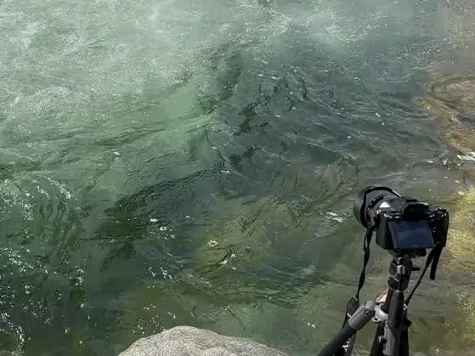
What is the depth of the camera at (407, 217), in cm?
263.5
